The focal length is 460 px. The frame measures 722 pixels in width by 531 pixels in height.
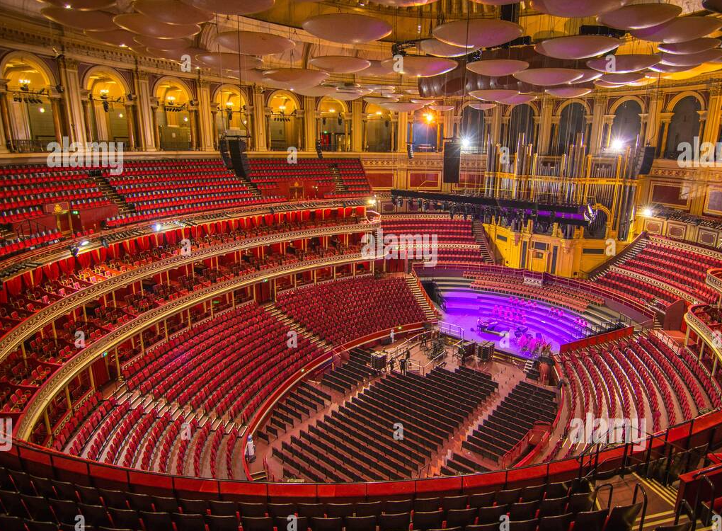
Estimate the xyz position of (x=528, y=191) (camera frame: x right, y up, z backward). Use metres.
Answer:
(10.66, 4.67, -28.67)

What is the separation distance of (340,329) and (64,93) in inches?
615

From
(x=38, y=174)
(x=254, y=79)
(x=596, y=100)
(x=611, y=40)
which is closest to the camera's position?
(x=611, y=40)

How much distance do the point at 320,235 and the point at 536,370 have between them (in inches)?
541

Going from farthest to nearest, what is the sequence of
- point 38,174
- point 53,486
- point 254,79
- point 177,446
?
point 38,174 → point 254,79 → point 177,446 → point 53,486

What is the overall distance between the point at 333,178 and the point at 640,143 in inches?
747

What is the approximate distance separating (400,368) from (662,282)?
45.9 feet

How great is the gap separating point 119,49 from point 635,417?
26.3 meters

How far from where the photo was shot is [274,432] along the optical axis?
52.6 feet

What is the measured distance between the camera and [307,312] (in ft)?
75.6

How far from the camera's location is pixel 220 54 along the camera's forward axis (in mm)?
12589

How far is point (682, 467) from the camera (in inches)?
272

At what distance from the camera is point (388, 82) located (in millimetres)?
31615

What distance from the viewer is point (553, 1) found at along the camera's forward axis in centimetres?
797

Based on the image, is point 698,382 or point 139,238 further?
point 139,238

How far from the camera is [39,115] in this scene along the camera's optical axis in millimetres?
26980

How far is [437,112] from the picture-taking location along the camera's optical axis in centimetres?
3285

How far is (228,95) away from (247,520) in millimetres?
29338

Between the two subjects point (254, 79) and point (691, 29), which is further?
point (254, 79)

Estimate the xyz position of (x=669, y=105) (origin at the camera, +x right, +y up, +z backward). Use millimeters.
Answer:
(17567, 9073, -25238)

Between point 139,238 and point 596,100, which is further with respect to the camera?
point 596,100

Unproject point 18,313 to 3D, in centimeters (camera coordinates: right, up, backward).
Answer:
(-968, -141, -1398)

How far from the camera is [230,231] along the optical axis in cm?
2411
